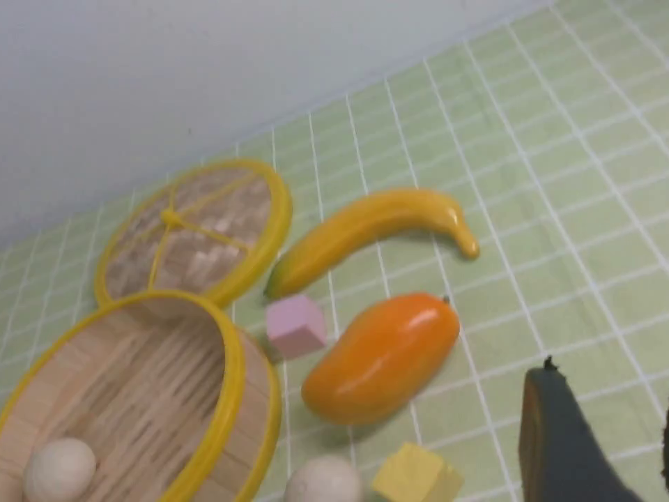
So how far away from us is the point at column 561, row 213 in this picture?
~18.7 in
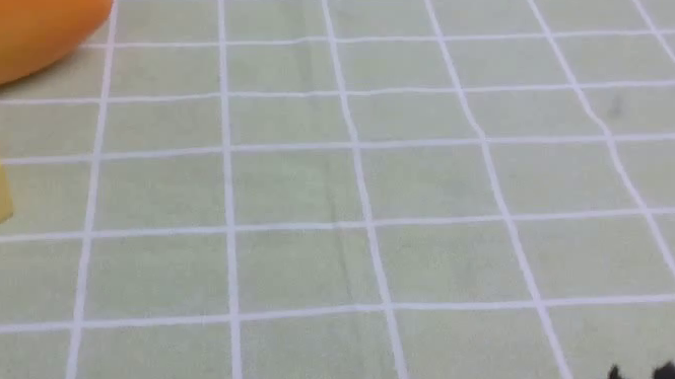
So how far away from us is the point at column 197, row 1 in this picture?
~16.4 in
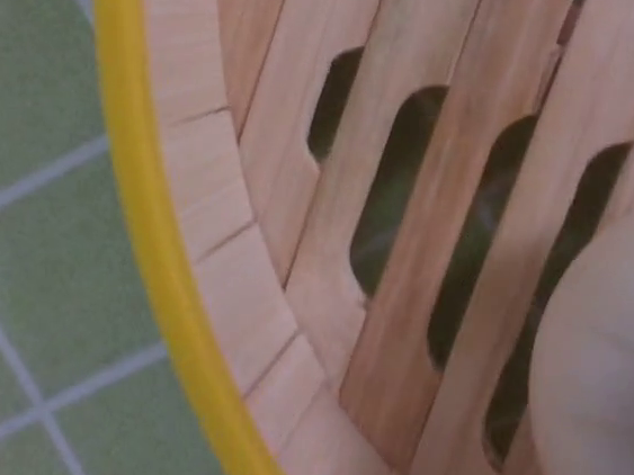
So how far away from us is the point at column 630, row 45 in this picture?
~5.8 in
